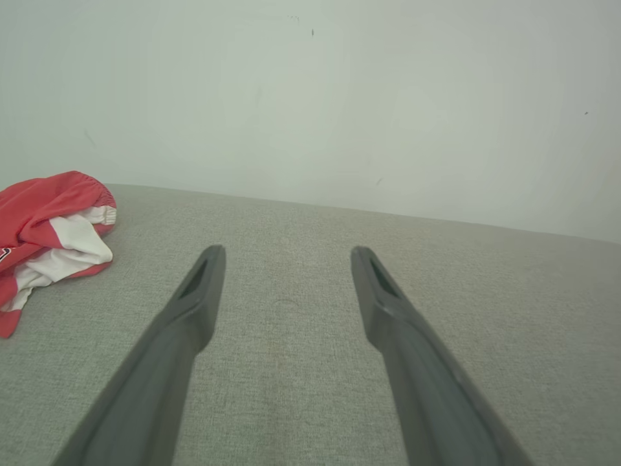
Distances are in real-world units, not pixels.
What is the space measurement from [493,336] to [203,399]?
0.24 metres

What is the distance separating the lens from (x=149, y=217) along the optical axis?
1.195 feet

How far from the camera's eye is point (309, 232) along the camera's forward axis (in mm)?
388

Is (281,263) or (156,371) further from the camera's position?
(281,263)

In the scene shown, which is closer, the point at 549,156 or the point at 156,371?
the point at 156,371

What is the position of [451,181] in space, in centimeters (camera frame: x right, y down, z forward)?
(29.5, -10.7, 68.7)

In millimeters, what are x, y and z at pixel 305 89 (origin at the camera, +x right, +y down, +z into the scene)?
(-9, -260, 578)

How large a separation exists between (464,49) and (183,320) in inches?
26.78

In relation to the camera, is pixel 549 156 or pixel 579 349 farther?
pixel 549 156

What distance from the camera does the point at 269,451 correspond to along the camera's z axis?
173 millimetres

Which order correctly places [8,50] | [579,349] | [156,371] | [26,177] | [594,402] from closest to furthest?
[156,371], [594,402], [579,349], [8,50], [26,177]

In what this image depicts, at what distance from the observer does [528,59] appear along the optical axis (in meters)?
0.60

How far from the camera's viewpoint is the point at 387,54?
1.864 feet

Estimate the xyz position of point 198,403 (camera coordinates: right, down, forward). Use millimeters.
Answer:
(-70, 107, 185)

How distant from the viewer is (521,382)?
0.24 metres

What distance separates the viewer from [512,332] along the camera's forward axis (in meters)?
0.29

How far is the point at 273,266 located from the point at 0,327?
0.22 m

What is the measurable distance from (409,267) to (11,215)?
0.39m

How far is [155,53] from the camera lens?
0.52m

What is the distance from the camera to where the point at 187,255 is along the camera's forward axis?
0.30 meters

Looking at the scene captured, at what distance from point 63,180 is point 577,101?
2.824ft

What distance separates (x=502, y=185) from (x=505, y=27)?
295 mm

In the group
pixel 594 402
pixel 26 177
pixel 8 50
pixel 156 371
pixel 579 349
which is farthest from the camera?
pixel 26 177
